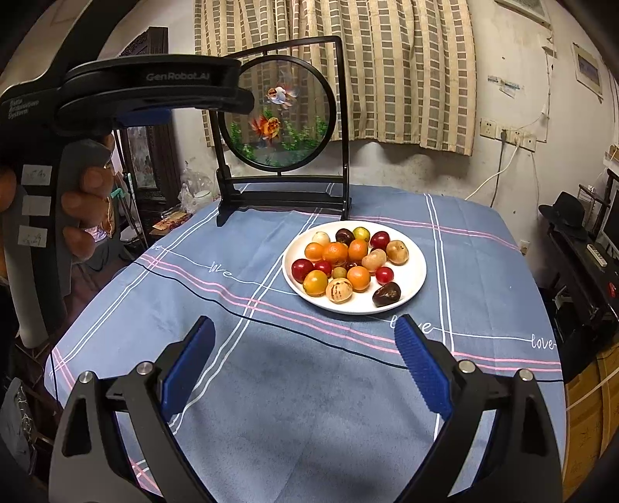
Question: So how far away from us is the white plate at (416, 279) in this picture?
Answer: 368 mm

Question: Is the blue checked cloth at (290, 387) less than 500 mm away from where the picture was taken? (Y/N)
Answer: Y

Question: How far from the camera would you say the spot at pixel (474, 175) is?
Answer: 914 mm

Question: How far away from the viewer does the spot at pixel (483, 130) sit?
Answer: 777 mm

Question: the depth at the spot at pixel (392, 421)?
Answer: 211 mm

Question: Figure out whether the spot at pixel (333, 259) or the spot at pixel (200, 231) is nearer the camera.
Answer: the spot at pixel (333, 259)

